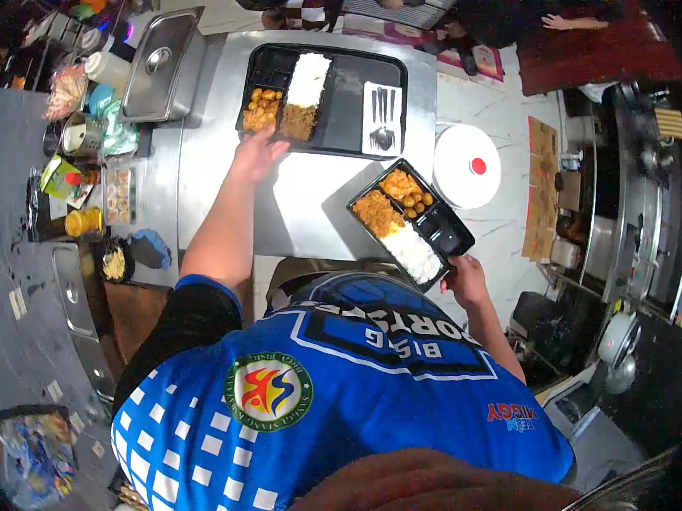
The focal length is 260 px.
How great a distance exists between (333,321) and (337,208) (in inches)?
17.19

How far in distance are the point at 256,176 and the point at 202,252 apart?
213 mm

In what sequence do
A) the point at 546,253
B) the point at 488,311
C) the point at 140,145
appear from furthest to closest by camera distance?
the point at 546,253 → the point at 140,145 → the point at 488,311

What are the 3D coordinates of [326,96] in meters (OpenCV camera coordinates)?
(-0.032, -0.406, 0.578)

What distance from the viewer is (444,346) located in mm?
272

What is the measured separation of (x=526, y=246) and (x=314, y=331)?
195.1 centimetres

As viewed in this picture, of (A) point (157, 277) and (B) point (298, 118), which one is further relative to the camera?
(A) point (157, 277)

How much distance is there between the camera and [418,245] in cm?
57.3

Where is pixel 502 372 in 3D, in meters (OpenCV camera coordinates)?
(0.193, 0.138, 0.244)

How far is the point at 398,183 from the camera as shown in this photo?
58.7cm

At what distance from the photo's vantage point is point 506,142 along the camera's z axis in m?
1.39

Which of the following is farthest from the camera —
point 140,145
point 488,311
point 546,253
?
point 546,253

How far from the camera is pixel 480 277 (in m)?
0.52

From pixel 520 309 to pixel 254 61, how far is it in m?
2.32

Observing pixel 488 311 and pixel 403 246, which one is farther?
pixel 403 246

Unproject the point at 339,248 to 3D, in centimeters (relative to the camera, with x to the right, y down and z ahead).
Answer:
(-0.3, -1.9, 74.2)

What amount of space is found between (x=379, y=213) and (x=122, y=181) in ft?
2.35

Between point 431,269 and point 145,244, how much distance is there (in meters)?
0.78

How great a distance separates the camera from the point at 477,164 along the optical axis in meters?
0.66

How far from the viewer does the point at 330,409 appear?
175 mm

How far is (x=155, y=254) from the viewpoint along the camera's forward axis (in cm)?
61.5

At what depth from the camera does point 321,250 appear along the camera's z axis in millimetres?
729

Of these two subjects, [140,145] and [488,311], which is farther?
[140,145]
